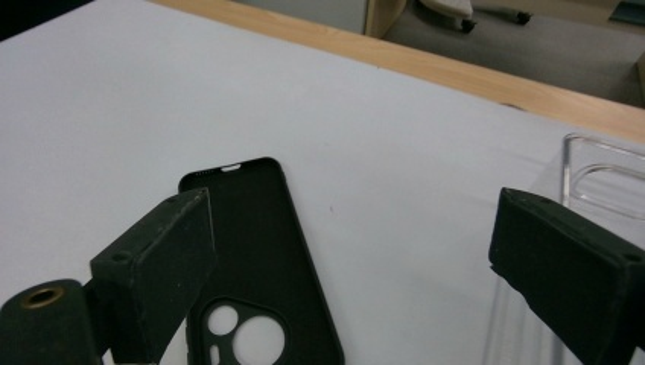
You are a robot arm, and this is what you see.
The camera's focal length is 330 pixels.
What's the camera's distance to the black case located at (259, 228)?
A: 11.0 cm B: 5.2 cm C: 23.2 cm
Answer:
C
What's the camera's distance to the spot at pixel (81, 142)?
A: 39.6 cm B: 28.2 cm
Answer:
B
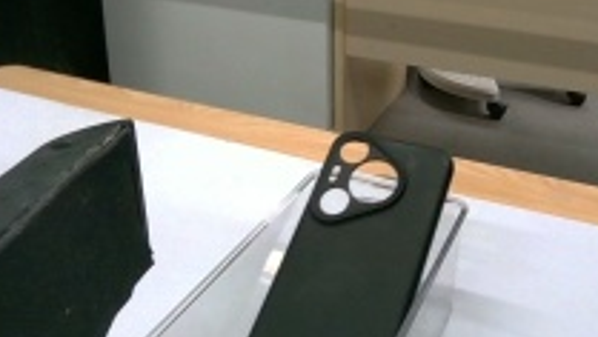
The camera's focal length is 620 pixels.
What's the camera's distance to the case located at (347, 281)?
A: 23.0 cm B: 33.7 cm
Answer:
B
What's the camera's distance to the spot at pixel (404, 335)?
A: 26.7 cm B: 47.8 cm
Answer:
A
